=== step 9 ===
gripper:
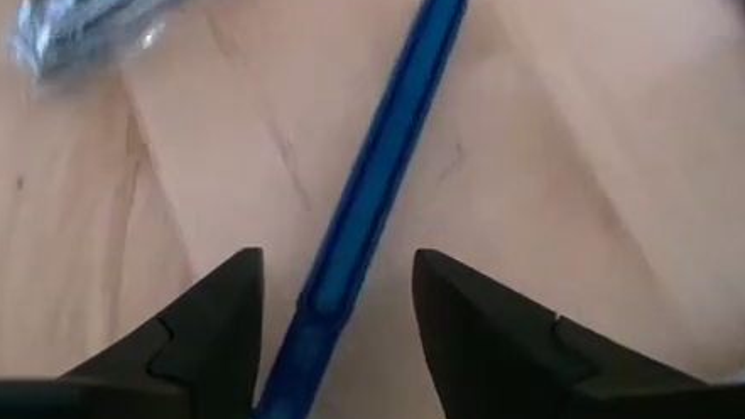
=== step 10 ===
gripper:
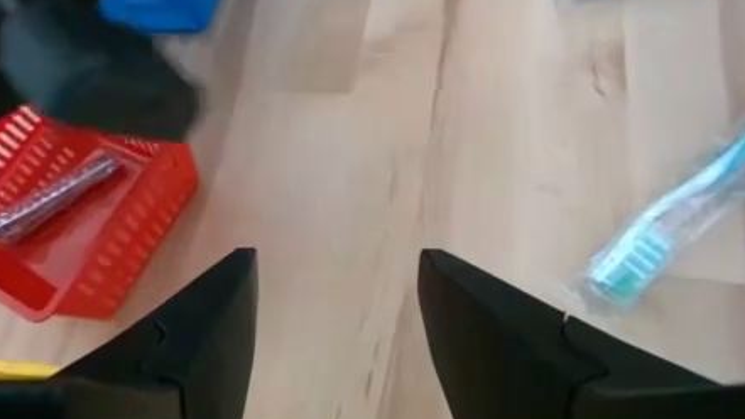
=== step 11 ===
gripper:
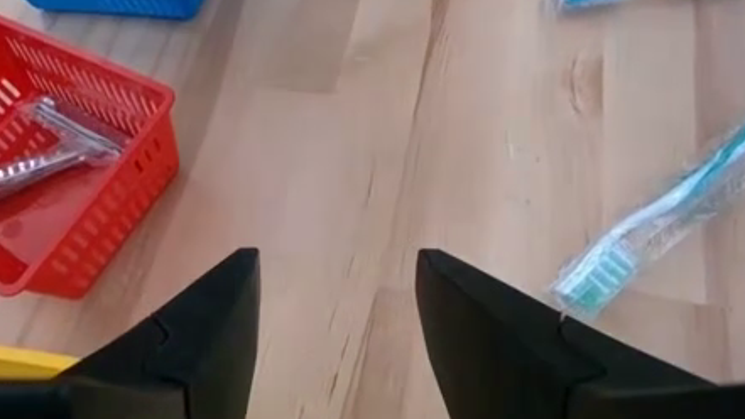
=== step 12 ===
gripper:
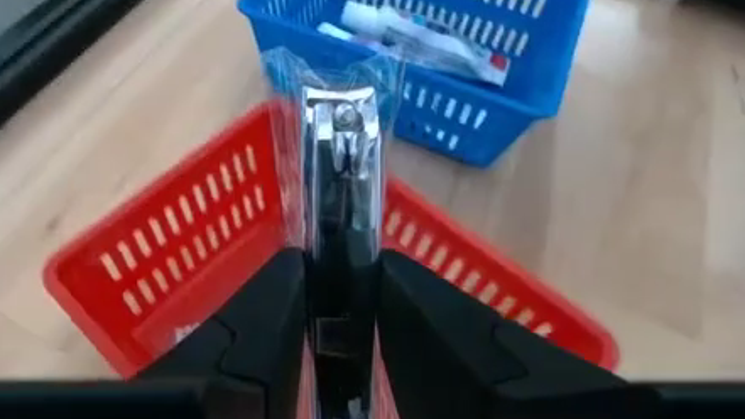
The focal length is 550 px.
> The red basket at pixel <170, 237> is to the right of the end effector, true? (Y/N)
N.
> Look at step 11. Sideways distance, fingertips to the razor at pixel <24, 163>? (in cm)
left: 16.1
